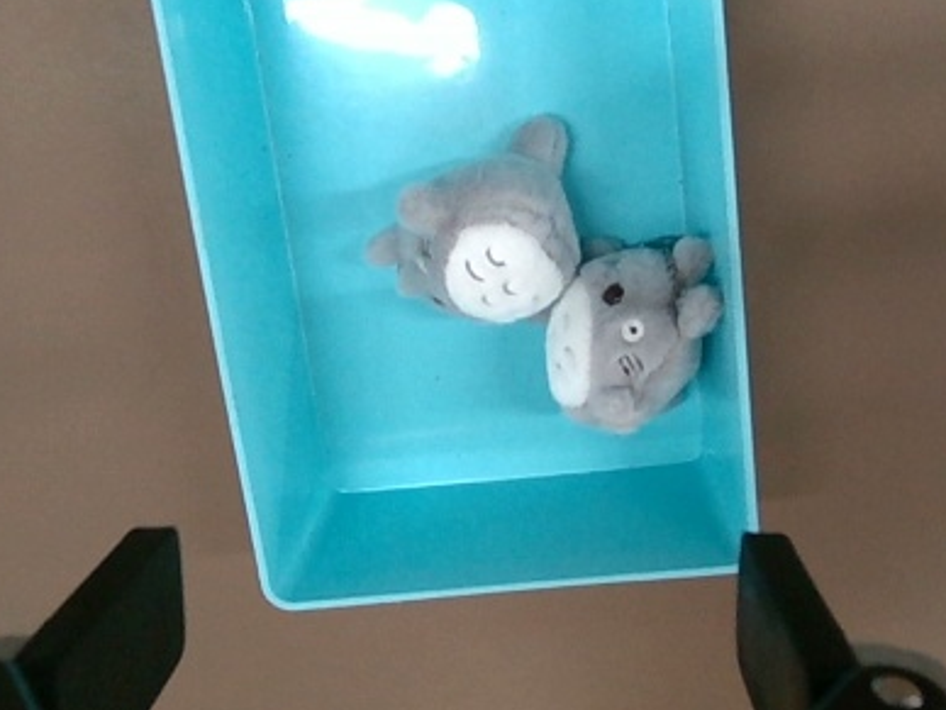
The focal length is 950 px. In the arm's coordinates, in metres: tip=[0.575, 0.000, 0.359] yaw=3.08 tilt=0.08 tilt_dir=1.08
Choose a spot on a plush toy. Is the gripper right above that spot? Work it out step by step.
Plush toy: at (481, 242)
Going straight down, the gripper lands at: (519, 260)
Offset right in the picture ≈ -0.018 m
Offset up in the picture ≈ 0.010 m
Picture right, in the arm's axes = (cos(yaw), sin(yaw)) = (cos(3.08), sin(3.08)) = (-0.998, 0.062)
Picture up, in the arm's axes = (-sin(yaw), cos(yaw)) = (-0.062, -0.998)
Move = offset right × picture right + offset up × picture up = -0.018 × (-0.998, 0.062) + 0.010 × (-0.062, -0.998) = (0.017, -0.011) m
New position = tip + move = (0.575, 0.000) + (0.017, -0.011) = (0.592, -0.011) m
Distance to move = √(0.017² + (-0.011)²) = 0.02025 m
Lined up (within 0.02 m)? 0.02025 ≥ 0.02, so no
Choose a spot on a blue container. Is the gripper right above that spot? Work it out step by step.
Blue container: at (352, 54)
Going straight down, the gripper lands at: (519, 260)
Offset right in the picture ≈ -0.089 m
Offset up in the picture ≈ 0.100 m
Picture right, in the arm's axes = (cos(yaw), sin(yaw)) = (cos(3.08), sin(3.08)) = (-0.998, 0.062)
Picture up, in the arm's axes = (-sin(yaw), cos(yaw)) = (-0.062, -0.998)
Move = offset right × picture right + offset up × picture up = -0.089 × (-0.998, 0.062) + 0.100 × (-0.062, -0.998) = (0.083, -0.105) m
New position = tip + move = (0.575, 0.000) + (0.083, -0.105) = (0.658, -0.105) m
Distance to move = √(0.083² + (-0.105)²) = 0.134 m
Lined up (within 0.02 m)? 0.134 ≥ 0.02, so no
